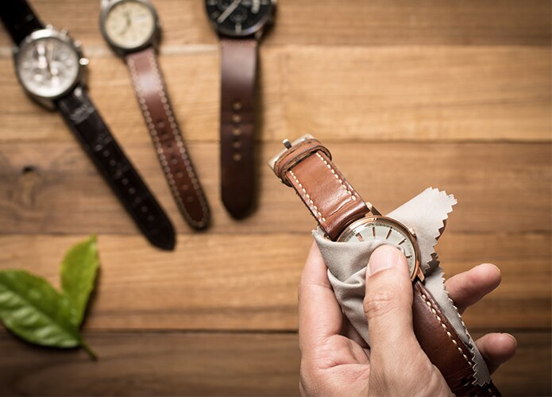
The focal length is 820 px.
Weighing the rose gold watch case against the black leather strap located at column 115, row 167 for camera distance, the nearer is the rose gold watch case.
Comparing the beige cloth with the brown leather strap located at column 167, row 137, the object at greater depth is the brown leather strap.
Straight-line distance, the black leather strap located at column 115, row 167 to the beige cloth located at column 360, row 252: 8.8 inches.
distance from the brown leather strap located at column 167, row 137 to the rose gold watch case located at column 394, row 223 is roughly 8.2 inches
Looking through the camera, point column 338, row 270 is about 16.0 inches away.
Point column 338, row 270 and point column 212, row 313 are 7.0 inches apart.
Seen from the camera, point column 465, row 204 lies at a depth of 22.0 inches.
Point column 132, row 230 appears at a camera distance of 22.3 inches.
